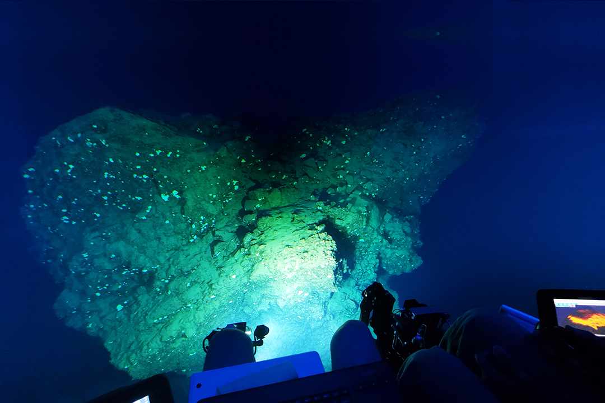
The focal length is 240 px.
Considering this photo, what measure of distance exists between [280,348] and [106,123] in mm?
2184

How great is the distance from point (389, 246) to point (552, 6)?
191 cm

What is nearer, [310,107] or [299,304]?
[310,107]

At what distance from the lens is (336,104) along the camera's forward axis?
1.65m

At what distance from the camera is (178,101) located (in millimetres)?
1521

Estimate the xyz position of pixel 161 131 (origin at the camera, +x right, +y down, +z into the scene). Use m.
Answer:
(-0.97, -0.48, 1.67)

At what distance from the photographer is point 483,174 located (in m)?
1.81

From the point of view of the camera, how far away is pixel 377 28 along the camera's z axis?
5.01ft

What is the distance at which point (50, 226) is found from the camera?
5.20 feet

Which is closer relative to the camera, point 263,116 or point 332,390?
point 332,390

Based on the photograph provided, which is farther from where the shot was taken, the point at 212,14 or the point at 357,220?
the point at 357,220

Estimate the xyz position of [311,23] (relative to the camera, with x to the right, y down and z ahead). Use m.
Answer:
(0.06, -1.08, 1.48)

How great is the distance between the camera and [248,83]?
1533 millimetres

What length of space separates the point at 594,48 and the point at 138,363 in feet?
13.0

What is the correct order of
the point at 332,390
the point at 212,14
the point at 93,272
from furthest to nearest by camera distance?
the point at 93,272 > the point at 212,14 > the point at 332,390

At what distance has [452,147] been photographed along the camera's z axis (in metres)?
1.96

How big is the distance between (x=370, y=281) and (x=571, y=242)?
142cm

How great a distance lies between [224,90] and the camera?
5.00ft

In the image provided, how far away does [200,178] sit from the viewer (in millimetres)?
1818

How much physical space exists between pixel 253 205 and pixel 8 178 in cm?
141

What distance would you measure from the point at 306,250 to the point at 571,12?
2.32 meters

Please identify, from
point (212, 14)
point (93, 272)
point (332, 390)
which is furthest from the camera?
point (93, 272)

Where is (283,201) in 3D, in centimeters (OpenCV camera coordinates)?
(-15, 0, 192)
